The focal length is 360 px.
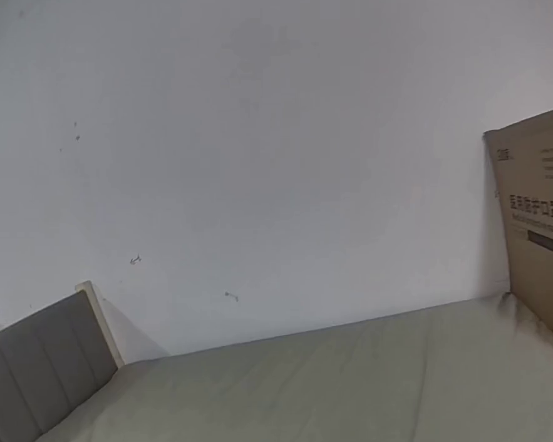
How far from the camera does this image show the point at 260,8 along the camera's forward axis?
3.552 ft

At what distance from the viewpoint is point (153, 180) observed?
4.017 ft

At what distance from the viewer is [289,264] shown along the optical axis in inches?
45.31

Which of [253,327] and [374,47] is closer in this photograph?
[374,47]

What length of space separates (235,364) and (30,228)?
1.148m

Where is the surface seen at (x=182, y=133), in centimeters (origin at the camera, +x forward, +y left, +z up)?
(118.6, 31.1, 31.0)

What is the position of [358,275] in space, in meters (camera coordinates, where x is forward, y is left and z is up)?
(1.103, -0.260, -0.164)

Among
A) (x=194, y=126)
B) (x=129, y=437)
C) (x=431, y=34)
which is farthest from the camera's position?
(x=194, y=126)

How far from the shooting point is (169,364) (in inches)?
45.48

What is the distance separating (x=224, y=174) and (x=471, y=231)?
0.800 m

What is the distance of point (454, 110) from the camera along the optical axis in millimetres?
993

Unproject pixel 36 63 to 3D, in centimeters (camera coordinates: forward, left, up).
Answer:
(129.7, 102.8, 78.3)

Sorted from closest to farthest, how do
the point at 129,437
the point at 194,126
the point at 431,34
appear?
the point at 129,437 < the point at 431,34 < the point at 194,126

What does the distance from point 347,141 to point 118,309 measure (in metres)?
1.064

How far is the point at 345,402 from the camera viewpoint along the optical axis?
0.646 metres

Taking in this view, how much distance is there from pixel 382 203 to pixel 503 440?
2.515 feet

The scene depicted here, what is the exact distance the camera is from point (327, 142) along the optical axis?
1.089m

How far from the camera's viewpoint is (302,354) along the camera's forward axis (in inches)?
37.10

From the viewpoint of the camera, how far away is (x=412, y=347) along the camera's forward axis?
0.803 meters

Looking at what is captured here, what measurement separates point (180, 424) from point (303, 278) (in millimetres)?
604

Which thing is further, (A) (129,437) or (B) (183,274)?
(B) (183,274)

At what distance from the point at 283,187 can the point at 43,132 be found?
1.064 meters

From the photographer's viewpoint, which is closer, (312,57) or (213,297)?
(312,57)
